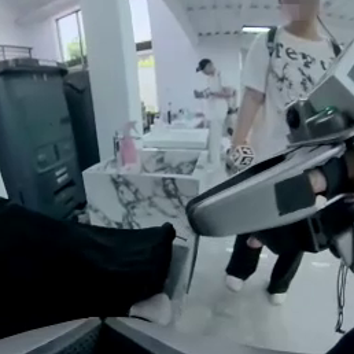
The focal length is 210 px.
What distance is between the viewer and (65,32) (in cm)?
521.5

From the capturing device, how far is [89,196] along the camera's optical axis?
2.627 ft

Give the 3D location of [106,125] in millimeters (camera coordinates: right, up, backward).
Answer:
(-422, 335, -1255)

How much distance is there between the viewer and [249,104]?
917mm

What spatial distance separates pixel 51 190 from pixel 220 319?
1198 mm

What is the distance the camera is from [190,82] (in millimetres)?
5332

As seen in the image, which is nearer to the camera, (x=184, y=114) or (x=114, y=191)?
(x=114, y=191)

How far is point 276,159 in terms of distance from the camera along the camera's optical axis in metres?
0.196

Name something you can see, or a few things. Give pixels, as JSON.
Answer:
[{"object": "black bag", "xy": [46, 265]}]

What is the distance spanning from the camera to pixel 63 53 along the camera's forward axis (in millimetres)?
5413

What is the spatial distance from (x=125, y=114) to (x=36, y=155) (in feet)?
1.892

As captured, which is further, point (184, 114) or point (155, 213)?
point (184, 114)

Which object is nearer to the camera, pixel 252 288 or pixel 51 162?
pixel 51 162

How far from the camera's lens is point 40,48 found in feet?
17.195

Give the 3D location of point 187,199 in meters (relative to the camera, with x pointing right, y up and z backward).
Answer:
(0.036, -0.077, -0.736)

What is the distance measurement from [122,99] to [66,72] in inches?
14.23

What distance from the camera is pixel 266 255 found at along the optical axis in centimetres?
161.3

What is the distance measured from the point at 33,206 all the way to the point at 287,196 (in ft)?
3.462
